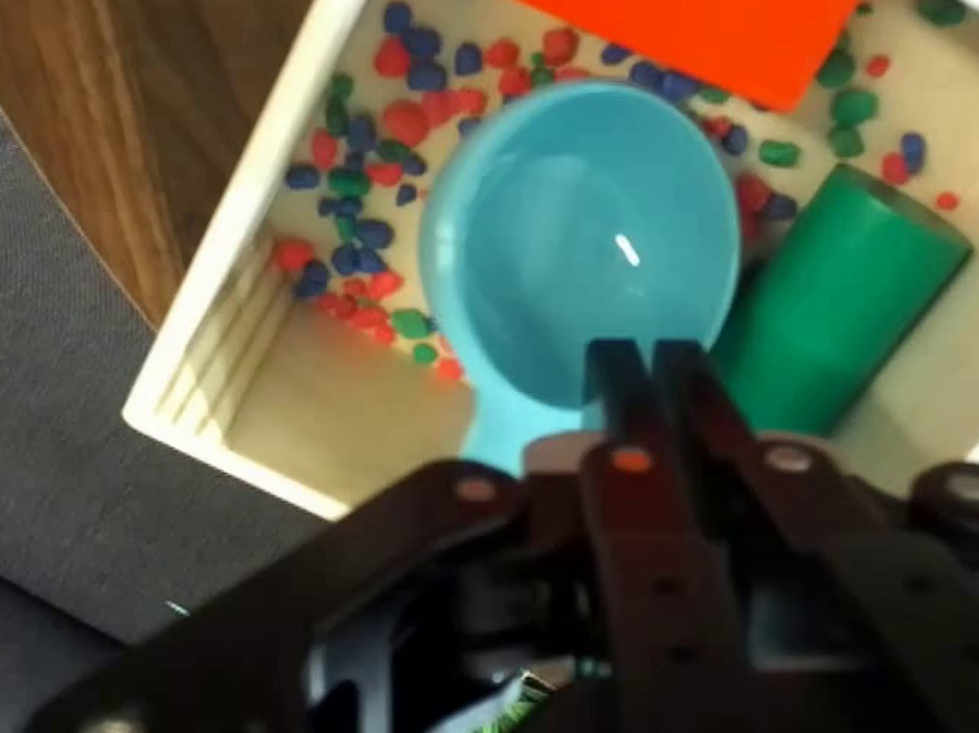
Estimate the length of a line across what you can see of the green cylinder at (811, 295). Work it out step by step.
Actual span ≈ 3.0 cm
Opposite edges: (767, 261), (890, 357)
Apparent span = sqrt((890 - 767)^2 + (357 - 261)^2) = 156 px
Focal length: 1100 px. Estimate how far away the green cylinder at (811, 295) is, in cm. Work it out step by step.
Distance = focal length * actual span / apparent span = 1100 * 3.0 / 156 = 21.2 cm
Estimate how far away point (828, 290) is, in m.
0.210
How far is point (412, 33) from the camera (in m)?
0.216
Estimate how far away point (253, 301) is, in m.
0.221
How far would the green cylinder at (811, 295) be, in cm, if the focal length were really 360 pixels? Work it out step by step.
Distance = focal length * actual span / apparent span = 360 * 3.0 / 156 = 6.9 cm
